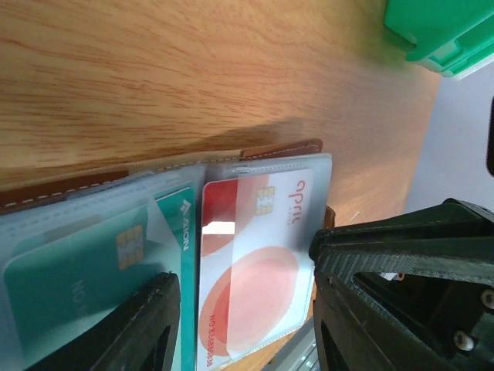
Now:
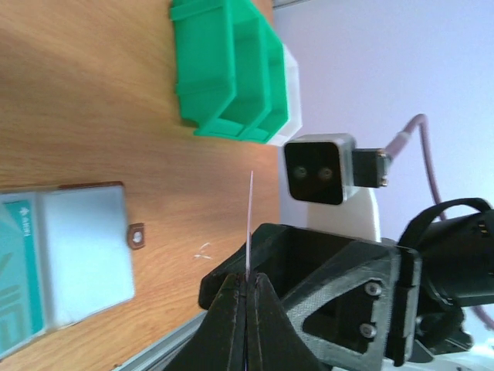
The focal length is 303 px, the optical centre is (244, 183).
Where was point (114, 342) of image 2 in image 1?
[256, 351]
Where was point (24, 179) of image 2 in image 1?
[190, 133]
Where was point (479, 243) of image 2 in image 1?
moved
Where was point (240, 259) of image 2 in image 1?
moved
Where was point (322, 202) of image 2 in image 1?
moved
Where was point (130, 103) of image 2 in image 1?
out of view
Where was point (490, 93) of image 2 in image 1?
out of view
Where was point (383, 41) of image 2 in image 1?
out of view
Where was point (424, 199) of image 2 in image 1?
out of view
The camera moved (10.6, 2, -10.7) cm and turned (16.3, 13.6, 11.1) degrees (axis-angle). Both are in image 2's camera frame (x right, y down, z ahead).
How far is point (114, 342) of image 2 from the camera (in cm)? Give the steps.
In image 1: (256, 351)
Lens distortion: small
Without the rotation = (256, 351) rotated by (-16.3, -13.6, -11.1) degrees = (228, 491)
Disparity in y = 491 − 342 = 149 px
Pixels from centre = 491 − 183 = 308 px
Depth = (focal length × move down − pixels from centre × move ahead) ÷ disparity = (303 × 2 − 308 × (-10.7)) ÷ 149 = (606 − (-3295.6)) ÷ 149 = 3901.6 ÷ 149 = 26.2 cm
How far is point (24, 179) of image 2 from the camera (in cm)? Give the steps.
In image 1: (190, 133)
Lens distortion: small
Without the rotation = (190, 133) rotated by (-16.3, -13.6, -11.1) degrees = (110, 239)
Disparity in x = 110 − 24 = 86 px
Pixels from centre = 110 − 244 = -134 px
Depth = (focal length × move right − pixels from centre × move ahead) ÷ disparity = (303 × 10.6 − (-134) × (-10.7)) ÷ 86 = (3211.8 − 1433.8) ÷ 86 = 1778 ÷ 86 = 20.7 cm
